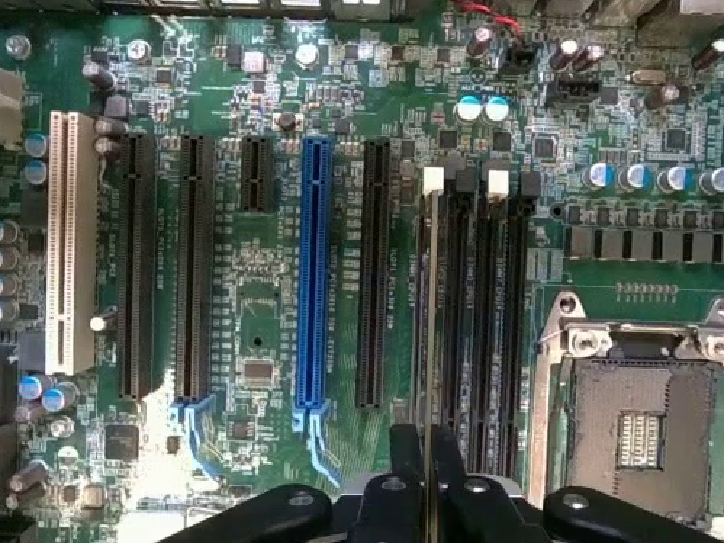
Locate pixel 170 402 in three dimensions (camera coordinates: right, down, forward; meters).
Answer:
(-0.067, 0.046, 0.203)

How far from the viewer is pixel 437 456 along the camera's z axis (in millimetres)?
127

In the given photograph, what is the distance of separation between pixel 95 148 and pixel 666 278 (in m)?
0.201

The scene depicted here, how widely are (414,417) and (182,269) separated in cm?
9.3

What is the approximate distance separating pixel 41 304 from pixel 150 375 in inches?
1.81

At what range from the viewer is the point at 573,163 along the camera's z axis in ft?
0.641

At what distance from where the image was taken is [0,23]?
0.199 metres

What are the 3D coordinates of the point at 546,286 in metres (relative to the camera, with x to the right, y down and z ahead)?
(0.064, 0.005, 0.197)

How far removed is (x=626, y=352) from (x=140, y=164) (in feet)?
0.580

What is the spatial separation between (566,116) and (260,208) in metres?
0.110

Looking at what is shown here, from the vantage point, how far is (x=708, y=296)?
19.5cm

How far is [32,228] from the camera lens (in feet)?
0.657

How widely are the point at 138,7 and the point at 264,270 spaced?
3.91 inches

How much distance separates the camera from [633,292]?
0.643 ft

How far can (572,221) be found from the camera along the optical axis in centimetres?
19.6

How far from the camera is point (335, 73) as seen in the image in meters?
0.197

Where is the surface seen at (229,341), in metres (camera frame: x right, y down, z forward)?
(-0.046, 0.025, 0.202)

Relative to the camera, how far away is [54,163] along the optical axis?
186mm
